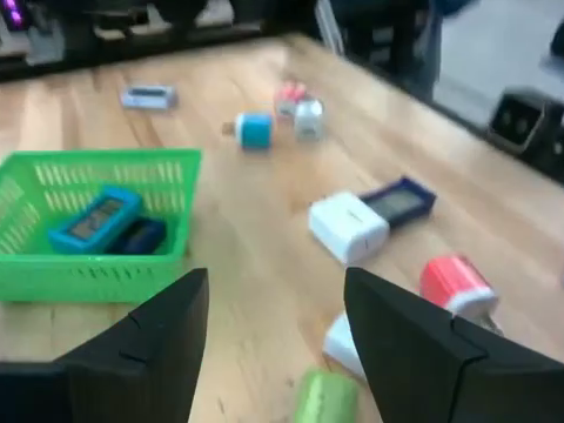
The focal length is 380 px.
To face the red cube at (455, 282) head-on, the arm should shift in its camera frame down.
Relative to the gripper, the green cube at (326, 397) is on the right.
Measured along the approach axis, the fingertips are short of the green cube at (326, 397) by four centimetres.
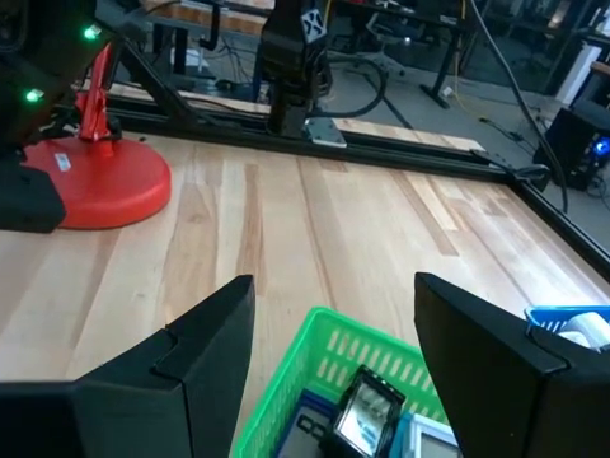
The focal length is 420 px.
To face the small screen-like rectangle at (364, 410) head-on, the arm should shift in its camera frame down.
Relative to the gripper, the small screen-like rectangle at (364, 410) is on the right.
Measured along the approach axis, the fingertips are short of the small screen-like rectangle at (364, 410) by nine centimetres.
